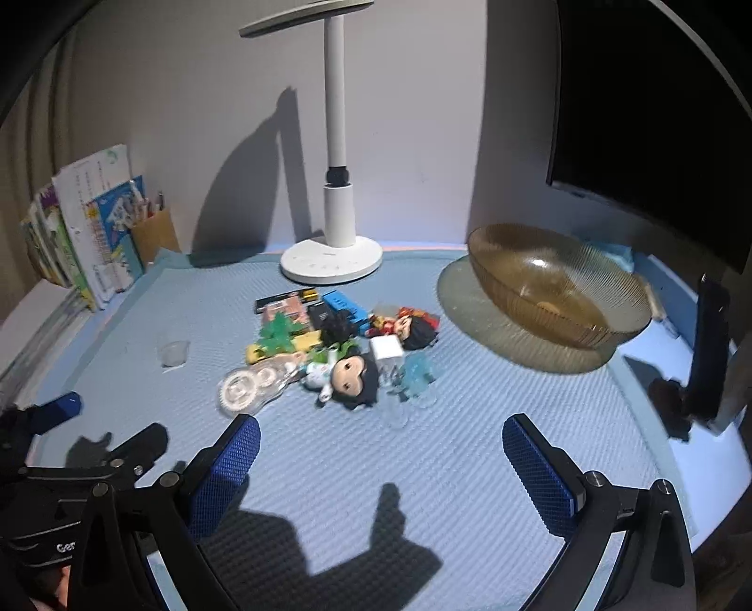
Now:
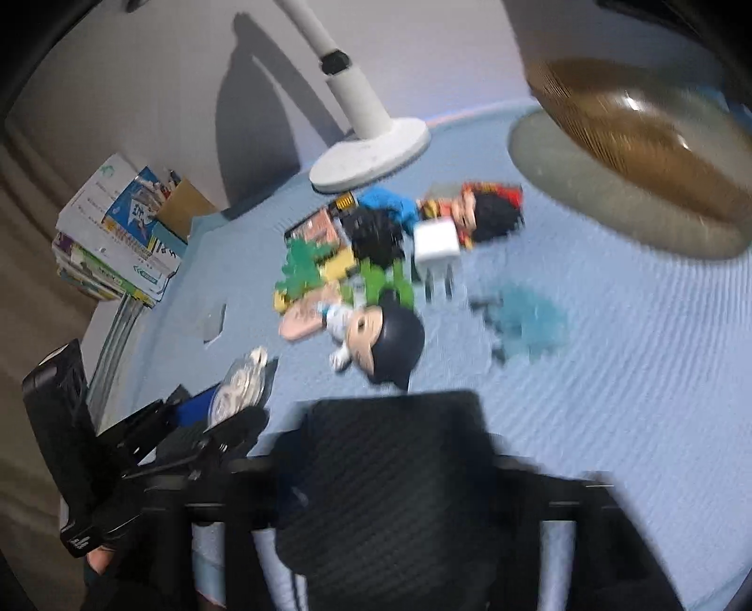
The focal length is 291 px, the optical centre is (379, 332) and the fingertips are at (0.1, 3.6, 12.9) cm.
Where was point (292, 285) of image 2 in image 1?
[269, 345]
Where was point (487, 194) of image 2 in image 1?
[419, 320]
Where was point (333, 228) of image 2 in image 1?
[303, 313]
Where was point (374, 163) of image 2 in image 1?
[337, 272]
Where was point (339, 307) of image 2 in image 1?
[315, 364]
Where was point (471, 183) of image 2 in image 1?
[408, 309]
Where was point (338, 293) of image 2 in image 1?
[307, 359]
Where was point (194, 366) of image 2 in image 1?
[151, 384]
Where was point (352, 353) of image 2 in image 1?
[336, 387]
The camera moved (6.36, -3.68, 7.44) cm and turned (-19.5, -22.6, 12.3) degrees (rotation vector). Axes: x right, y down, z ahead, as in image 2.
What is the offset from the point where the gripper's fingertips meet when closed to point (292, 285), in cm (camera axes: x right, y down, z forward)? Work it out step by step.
In image 1: (269, 345)
Lens distortion: small
With the camera's turn undone = (269, 345) rotated by (19.5, 22.6, -12.3) degrees = (382, 256)
Shift in x = 382 - 292 = 90 px
Pixels from centre = 382 - 379 = 3 px
Depth = (focal length × move right - pixels from centre × move ahead) / shift = (291 × 6.36 - 3 × 7.44) / 90 = (1850.76 - 22.32) / 90 = 1828.44 / 90 = 20.3 cm
Right of the camera ≈ -6.3 cm
Down from the camera ≈ -3.5 cm
Offset = (right, down, depth) - fingertips = (-6.3, -3.5, 20.3) - (0.1, 3.6, 12.9) = (-6.4, -7.1, 7.4) cm
Between the fingers? no
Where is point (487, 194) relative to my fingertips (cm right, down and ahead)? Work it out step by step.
In image 1: (419, 320)
Lens distortion: too large to triangulate
Depth by eye ≈ 16.2 cm
Right of the camera ≈ 6.9 cm
Down from the camera ≈ -8.8 cm
Offset = (right, down, depth) - fingertips = (6.9, -8.8, 16.2) - (0.1, 3.6, 12.9) = (6.8, -12.4, 3.3) cm
Between the fingers? no
